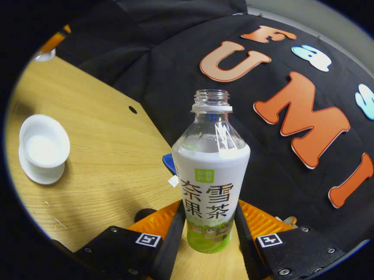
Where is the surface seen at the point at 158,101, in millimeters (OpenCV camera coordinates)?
(-149, -222, 680)

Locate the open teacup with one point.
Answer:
(43, 145)

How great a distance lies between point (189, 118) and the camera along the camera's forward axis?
58.6 cm

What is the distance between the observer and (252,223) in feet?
0.266

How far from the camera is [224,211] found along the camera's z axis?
0.092m

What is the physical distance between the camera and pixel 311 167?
32.2 cm

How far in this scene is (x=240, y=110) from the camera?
1.597 ft

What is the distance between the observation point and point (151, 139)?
58.6cm

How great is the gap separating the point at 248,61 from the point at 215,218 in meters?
0.699

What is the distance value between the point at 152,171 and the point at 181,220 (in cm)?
32.2

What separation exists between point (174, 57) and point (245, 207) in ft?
2.885

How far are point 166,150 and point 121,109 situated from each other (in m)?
0.300

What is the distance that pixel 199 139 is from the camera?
3.46 inches

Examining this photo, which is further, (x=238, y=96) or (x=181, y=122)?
(x=181, y=122)

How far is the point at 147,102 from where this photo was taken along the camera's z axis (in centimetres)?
72.9

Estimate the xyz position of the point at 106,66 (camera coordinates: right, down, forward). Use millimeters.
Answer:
(-529, -514, 642)

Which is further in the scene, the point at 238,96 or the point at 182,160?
the point at 238,96

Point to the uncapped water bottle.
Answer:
(210, 173)

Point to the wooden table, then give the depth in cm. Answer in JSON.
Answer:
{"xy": [103, 156], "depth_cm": 29.9}

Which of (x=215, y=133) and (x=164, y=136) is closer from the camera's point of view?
(x=215, y=133)
